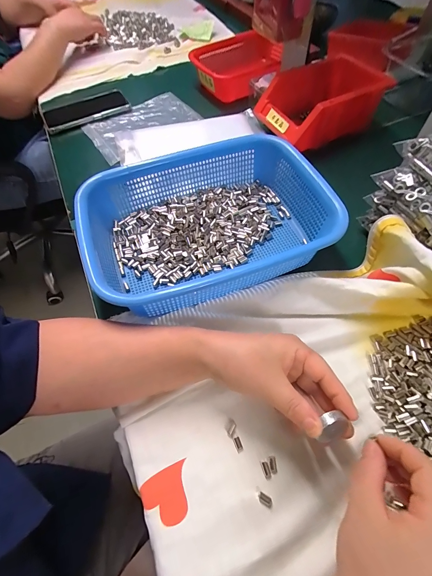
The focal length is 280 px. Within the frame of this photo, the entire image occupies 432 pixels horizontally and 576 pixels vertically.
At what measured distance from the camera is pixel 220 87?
578 millimetres

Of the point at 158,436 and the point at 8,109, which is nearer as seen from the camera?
the point at 158,436

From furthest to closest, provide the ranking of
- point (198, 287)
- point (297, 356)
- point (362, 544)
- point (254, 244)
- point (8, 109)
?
point (8, 109), point (254, 244), point (198, 287), point (297, 356), point (362, 544)

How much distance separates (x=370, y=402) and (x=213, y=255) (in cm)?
23.9

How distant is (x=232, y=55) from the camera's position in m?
0.654

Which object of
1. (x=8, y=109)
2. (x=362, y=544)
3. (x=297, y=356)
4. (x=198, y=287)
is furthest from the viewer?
(x=8, y=109)

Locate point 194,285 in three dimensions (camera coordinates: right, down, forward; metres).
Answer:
(-0.021, -0.002, 0.268)

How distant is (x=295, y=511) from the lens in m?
0.242

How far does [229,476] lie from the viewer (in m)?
0.258

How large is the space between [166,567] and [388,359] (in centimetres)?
27.6

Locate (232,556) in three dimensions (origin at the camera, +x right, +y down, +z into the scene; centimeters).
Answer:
(1.3, 21.5, 22.8)

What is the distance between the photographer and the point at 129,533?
41.1 cm

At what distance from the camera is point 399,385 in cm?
28.6

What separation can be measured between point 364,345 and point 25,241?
4.541ft

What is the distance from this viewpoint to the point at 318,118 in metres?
0.425

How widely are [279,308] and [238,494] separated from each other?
0.180m

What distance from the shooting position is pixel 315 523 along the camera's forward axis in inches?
9.32

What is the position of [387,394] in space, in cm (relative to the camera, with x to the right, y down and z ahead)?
(17.1, 10.6, 28.4)

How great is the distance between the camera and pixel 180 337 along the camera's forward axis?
0.856ft

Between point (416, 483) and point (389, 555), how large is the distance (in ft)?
0.149

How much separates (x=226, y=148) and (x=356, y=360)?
31.1 centimetres

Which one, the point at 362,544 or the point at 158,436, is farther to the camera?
the point at 158,436

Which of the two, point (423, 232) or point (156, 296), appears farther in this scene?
point (423, 232)
